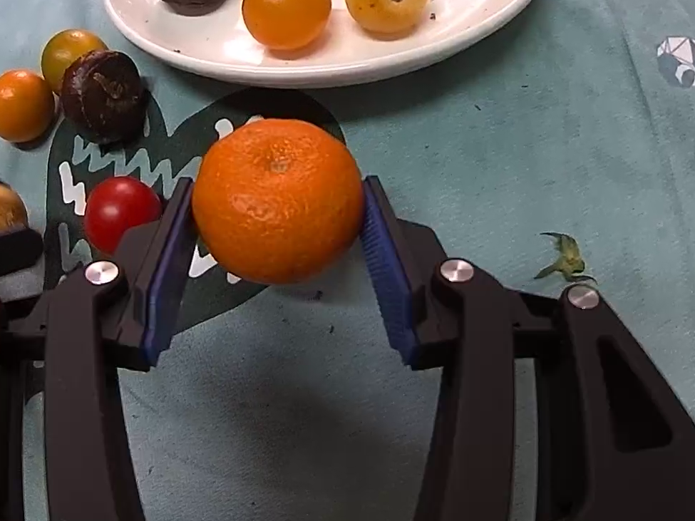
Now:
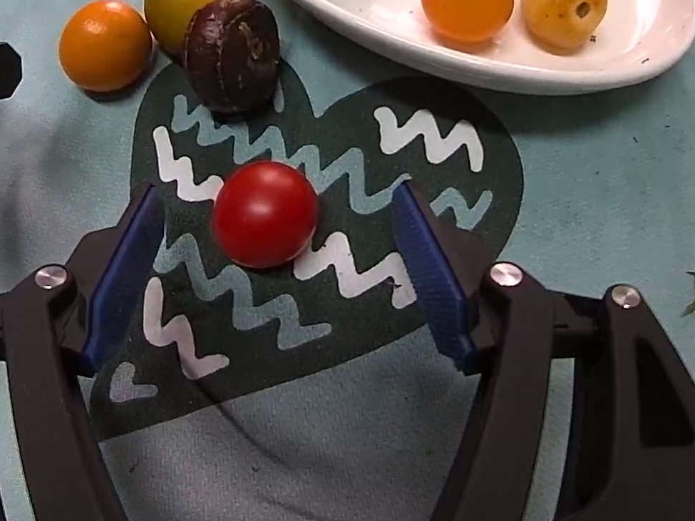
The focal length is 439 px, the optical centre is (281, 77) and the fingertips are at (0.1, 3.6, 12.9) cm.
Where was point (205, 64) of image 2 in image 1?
[73, 110]
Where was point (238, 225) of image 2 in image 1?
[98, 229]
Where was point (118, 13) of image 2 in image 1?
[22, 79]
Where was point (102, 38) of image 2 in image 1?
[12, 101]
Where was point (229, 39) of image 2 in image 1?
[88, 88]
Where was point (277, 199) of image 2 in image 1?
[120, 206]
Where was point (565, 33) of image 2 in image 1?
[384, 19]
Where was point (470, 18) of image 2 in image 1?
[285, 29]
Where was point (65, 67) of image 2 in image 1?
out of view
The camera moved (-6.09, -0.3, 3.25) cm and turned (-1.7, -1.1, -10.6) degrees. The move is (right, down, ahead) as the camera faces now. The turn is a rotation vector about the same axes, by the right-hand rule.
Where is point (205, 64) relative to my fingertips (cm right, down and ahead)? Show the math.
Same point in image 1: (73, 110)
Lens distortion: too large to triangulate
Depth by eye ≈ 14.2 cm
Right of the camera = (x − centre x) × depth / focal length = (205 − 281) × 14.2 / 439 = -2.5 cm
Down from the camera = (y − centre y) × depth / focal length = (64 − 77) × 14.2 / 439 = -0.4 cm
From the fingertips = (right, down, depth) − fingertips = (-2.5, -0.4, 14.2) − (0.1, 3.6, 12.9) = (-2.6, -4.0, 1.3) cm
Would the fingertips close on that exact spot? no
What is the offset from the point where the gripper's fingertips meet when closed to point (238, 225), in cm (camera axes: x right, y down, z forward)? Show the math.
Same point in image 1: (98, 229)
Lens distortion: too large to triangulate
Depth by eye ≈ 11.2 cm
Right of the camera = (x − centre x) × depth / focal length = (238 − 281) × 11.2 / 439 = -1.1 cm
Down from the camera = (y − centre y) × depth / focal length = (225 − 77) × 11.2 / 439 = 3.8 cm
From the fingertips = (right, down, depth) − fingertips = (-1.1, 3.8, 11.2) − (0.1, 3.6, 12.9) = (-1.2, 0.2, -1.7) cm
Would the fingertips close on that exact spot? yes
